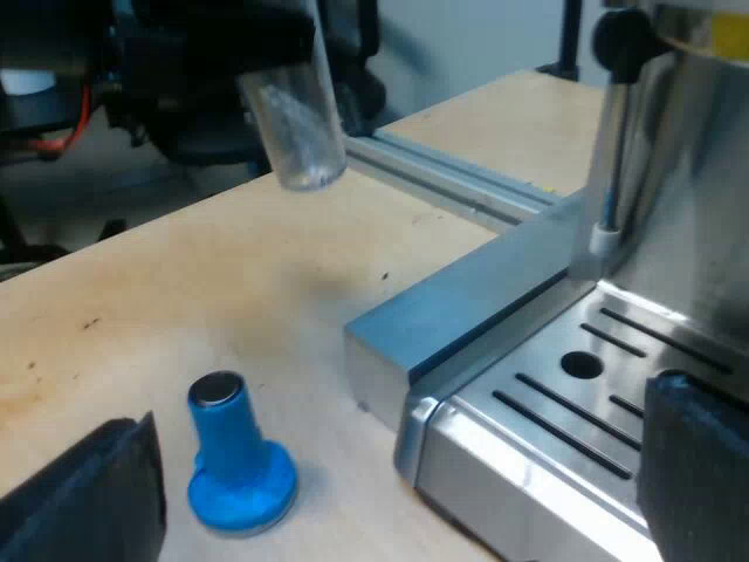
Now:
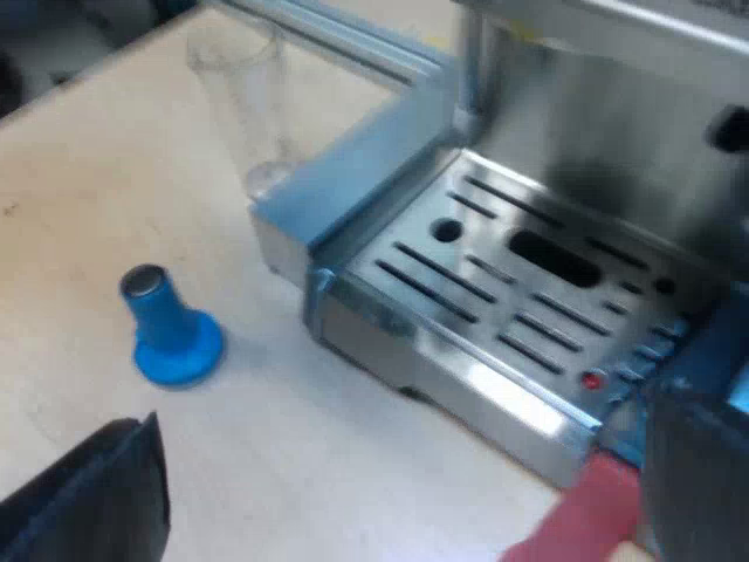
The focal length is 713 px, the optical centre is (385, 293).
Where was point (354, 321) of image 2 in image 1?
[462, 465]
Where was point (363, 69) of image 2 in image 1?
[472, 211]
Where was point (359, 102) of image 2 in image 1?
[467, 242]
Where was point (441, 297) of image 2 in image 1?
[578, 444]
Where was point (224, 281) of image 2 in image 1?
[304, 413]
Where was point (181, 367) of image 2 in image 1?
[244, 506]
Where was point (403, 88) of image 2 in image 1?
[515, 230]
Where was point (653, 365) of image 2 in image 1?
out of view
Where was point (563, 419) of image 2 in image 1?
out of view
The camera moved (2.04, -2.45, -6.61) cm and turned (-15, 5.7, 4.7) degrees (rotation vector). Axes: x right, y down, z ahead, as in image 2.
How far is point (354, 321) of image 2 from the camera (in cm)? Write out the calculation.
Match in image 1: (462, 465)
Lens distortion: small
Without the rotation = (462, 465) rotated by (15, -5.7, -4.7) degrees = (395, 271)
Shift in y = 271 - 321 = -50 px
Pixels from centre = 271 - 293 = -22 px
Depth = (focal length * move down - pixels from centre * move ahead) / shift = (713 * (-2.45) - (-22) * (-6.61)) / (-50) = (-1746.85 - 145.42) / (-50) = -1892.27 / (-50) = 37.8 cm
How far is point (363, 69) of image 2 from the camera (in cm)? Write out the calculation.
Match in image 1: (472, 211)
Lens distortion: small
Without the rotation = (472, 211) rotated by (15, -5.7, -4.7) degrees = (388, 8)
Shift in y = 8 - 69 = -61 px
Pixels from centre = 8 - 293 = -285 px
Depth = (focal length * move down - pixels from centre * move ahead) / shift = (713 * (-2.45) - (-285) * (-6.61)) / (-61) = (-1746.85 - 1883.85) / (-61) = -3630.7 / (-61) = 59.5 cm
